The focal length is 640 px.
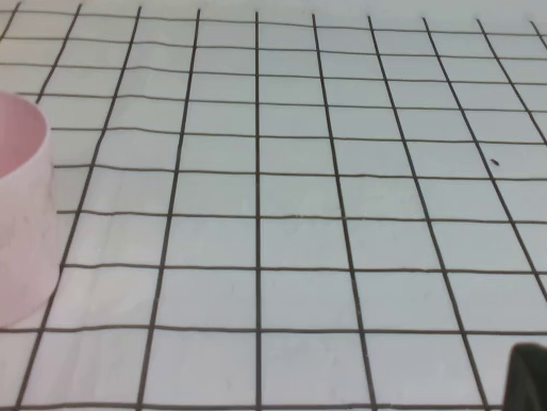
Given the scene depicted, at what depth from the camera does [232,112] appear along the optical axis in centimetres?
43.9

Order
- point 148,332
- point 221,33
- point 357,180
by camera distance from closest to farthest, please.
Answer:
1. point 148,332
2. point 357,180
3. point 221,33

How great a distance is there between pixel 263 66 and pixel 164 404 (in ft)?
0.932

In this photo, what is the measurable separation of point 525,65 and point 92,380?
0.406m

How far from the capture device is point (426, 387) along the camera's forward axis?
0.291 meters

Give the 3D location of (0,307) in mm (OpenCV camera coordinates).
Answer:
(-127, 47, 305)

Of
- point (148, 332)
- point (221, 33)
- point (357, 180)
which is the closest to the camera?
point (148, 332)

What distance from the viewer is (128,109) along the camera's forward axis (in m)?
0.433

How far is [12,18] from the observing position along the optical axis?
1.688 ft

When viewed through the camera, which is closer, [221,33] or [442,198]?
[442,198]

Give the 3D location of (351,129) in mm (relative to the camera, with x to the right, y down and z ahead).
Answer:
(53, -52, 433)

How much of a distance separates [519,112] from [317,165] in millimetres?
166

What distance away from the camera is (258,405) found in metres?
0.279

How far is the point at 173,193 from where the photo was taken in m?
0.376

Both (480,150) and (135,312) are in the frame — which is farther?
(480,150)

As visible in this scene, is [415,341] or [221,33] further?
[221,33]

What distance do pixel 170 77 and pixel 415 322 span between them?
25.6 centimetres

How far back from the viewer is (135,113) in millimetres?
430

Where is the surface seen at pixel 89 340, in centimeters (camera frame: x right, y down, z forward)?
(-8.4, 6.2, 29.9)

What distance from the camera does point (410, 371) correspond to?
29.7cm

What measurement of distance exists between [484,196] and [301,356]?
0.547 ft

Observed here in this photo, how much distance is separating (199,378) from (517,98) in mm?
324

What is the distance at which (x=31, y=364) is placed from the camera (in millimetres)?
289
